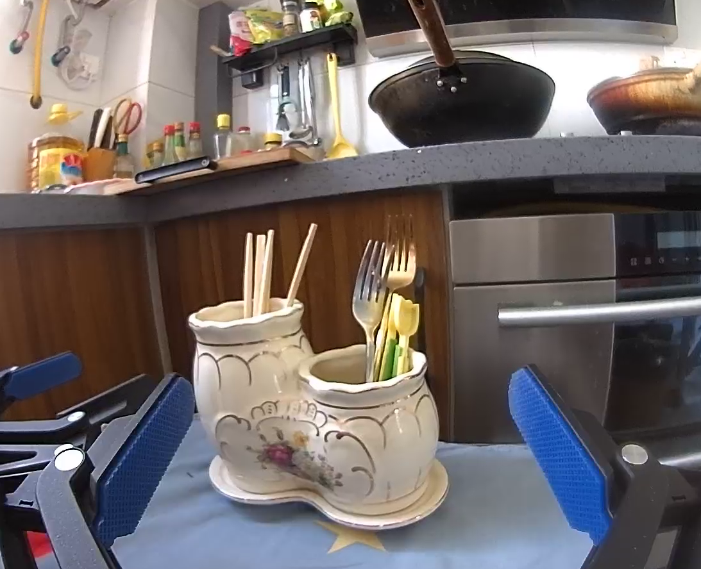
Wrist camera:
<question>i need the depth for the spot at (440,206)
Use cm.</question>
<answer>Maybe 44.5 cm.</answer>
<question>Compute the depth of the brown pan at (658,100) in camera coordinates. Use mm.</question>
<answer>Close to 473 mm.</answer>
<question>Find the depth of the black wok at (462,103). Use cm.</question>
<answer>About 55.6 cm.</answer>
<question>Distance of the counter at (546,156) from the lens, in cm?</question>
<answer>Depth: 36.8 cm.</answer>
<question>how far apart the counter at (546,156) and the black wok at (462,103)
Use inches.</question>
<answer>Best guess: 9.5 in.</answer>
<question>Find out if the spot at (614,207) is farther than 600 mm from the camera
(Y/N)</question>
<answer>N.</answer>
